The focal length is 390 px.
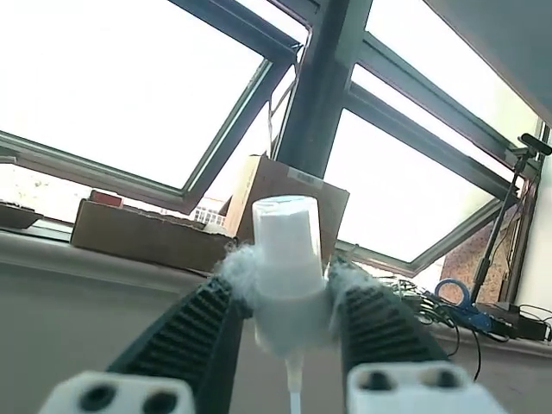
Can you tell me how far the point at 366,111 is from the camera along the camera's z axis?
3.125ft

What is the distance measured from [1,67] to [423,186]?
1.16 metres

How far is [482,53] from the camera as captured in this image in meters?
0.85

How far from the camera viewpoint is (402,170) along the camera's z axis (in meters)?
1.19

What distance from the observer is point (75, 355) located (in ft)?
1.48

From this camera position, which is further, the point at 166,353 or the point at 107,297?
the point at 107,297

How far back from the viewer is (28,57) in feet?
2.63

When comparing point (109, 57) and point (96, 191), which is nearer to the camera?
point (96, 191)

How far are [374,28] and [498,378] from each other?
2.958ft

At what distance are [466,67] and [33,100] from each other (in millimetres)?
1044

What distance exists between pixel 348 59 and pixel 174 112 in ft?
1.37

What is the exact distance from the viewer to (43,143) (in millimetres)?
961

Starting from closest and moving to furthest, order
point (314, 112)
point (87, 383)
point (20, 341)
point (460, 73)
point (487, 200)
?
point (87, 383)
point (20, 341)
point (314, 112)
point (460, 73)
point (487, 200)

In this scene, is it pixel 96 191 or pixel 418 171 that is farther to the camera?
pixel 418 171

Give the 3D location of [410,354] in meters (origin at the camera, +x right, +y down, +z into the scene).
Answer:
(0.029, 0.032, 0.084)

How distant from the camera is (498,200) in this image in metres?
1.31

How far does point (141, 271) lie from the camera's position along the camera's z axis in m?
0.47

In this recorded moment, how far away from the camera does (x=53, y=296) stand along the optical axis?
0.43 meters

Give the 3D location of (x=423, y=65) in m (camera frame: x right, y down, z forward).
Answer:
(0.380, -0.363, 1.004)

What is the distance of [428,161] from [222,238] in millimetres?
867

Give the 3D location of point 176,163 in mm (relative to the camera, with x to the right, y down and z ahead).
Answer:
(-265, -116, 1041)

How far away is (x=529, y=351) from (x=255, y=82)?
100.6 centimetres

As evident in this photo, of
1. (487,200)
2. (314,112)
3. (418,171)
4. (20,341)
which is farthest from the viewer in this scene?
(487,200)
